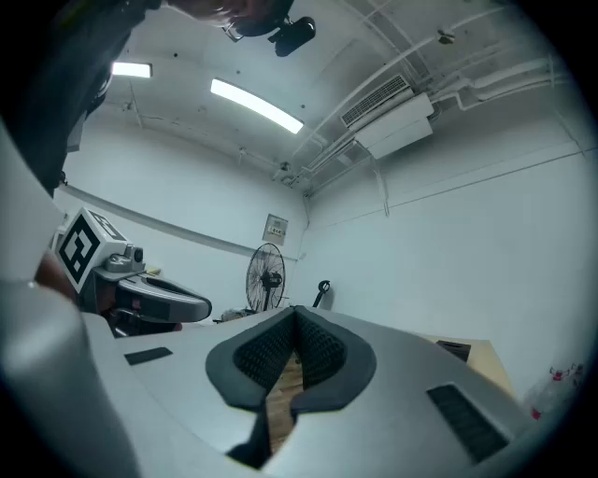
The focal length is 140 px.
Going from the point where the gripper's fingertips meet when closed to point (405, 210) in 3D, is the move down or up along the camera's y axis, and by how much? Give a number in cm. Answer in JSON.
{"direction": "up", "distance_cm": 34.8}

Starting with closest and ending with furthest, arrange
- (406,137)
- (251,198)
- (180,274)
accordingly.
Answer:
(406,137) < (180,274) < (251,198)

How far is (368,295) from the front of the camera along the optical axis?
1492 mm

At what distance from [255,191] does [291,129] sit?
137.8 cm

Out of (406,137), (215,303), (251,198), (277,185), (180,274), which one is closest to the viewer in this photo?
(406,137)

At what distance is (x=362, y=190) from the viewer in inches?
79.96

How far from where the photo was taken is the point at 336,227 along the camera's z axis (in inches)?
90.34

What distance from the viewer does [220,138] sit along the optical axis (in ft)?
6.399

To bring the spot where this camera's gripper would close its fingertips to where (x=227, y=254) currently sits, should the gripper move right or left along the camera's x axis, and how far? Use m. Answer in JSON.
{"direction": "left", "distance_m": 1.176}

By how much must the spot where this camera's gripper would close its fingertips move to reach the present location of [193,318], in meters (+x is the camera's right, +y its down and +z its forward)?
(-0.097, 0.029, 0.002)

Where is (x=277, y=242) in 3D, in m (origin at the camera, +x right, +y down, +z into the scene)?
(-0.424, 0.121, 2.684)

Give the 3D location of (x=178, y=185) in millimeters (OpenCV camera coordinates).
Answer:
(-1930, -816, 1788)

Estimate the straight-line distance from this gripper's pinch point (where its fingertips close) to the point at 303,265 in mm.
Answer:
2686

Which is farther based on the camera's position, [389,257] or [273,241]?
[273,241]

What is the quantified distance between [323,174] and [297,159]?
2.104 ft

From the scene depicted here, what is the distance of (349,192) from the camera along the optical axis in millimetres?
2252

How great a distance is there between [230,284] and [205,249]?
69.5 centimetres

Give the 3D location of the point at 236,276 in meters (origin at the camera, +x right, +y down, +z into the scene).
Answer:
(-1.045, 0.688, 2.207)

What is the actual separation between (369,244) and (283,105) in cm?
231.5

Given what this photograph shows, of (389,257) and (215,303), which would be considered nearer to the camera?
(389,257)

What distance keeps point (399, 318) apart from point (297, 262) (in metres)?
2.116

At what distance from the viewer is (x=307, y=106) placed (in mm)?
1600

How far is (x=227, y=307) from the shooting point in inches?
80.44

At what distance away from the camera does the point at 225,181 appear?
2.240m

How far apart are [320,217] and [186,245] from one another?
2.398 meters

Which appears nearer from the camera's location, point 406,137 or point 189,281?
point 406,137

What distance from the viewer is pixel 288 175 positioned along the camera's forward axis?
2735 millimetres
